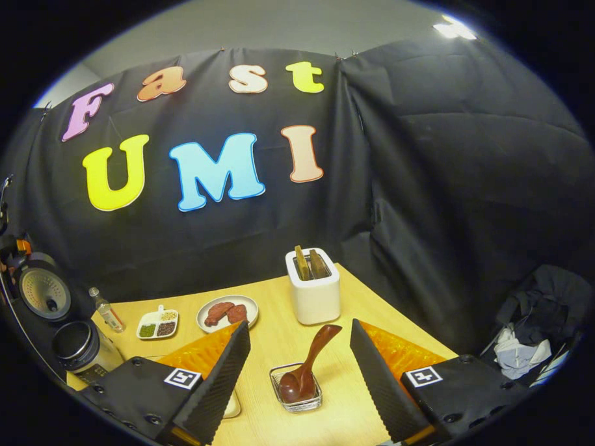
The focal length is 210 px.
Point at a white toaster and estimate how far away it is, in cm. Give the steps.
Pixel: (312, 287)
Edges: (291, 288), (340, 279)
Size in the image = √((340 − 291)² + (288 − 279)²) = 50 px
Actual size ≈ 11.7 cm
Depth = focal length × actual size ÷ size in the image = 210 × 11.7 ÷ 50 = 49.1 cm
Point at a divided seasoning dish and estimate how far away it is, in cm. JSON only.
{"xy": [158, 323], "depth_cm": 52.2}
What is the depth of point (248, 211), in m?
0.84
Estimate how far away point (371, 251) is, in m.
1.04
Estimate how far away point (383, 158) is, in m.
0.94
